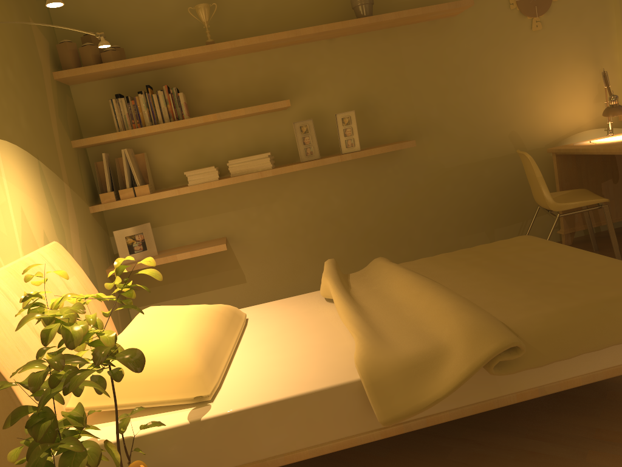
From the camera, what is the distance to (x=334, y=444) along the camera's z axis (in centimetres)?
166

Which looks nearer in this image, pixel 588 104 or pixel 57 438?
pixel 57 438

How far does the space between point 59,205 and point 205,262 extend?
1169mm

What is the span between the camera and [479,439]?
1.87 metres

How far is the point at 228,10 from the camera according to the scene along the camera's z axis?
350cm

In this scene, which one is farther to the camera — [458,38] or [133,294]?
[458,38]

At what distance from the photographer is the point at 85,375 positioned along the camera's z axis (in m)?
0.96

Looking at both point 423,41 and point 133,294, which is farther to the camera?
point 423,41

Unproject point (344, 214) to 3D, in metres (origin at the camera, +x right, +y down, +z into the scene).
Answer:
(0.23, -0.14, 3.80)

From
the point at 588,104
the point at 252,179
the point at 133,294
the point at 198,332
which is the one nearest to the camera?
the point at 133,294

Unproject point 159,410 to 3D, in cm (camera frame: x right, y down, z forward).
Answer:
(-48, 56, 170)

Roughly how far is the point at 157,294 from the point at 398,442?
2251mm

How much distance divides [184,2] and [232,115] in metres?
0.83

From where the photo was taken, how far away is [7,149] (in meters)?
2.26

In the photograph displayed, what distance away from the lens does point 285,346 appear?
2022 mm

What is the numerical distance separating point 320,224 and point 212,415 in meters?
2.30

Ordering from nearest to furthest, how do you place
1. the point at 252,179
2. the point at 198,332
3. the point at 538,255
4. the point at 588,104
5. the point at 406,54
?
the point at 198,332 → the point at 538,255 → the point at 252,179 → the point at 406,54 → the point at 588,104

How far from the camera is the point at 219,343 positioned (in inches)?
78.1

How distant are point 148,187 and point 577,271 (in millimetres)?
2419

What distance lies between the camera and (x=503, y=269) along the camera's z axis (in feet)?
7.52

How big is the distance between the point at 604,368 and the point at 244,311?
151 centimetres

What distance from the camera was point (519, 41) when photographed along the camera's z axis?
3804 millimetres

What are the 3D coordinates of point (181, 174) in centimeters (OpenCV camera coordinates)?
(-86, -39, 360)
